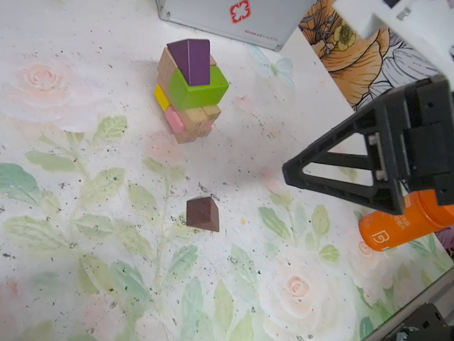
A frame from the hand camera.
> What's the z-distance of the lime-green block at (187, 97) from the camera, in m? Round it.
Its depth is about 0.32 m.
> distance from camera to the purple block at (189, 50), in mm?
297 mm.
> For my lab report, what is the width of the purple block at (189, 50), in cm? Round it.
It measures about 4 cm.
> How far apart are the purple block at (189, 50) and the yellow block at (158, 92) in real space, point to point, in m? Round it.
0.08 m
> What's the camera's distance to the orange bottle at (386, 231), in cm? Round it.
The camera is 40 cm from the orange bottle at (386, 231).
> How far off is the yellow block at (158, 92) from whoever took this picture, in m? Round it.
Approximately 0.36 m.
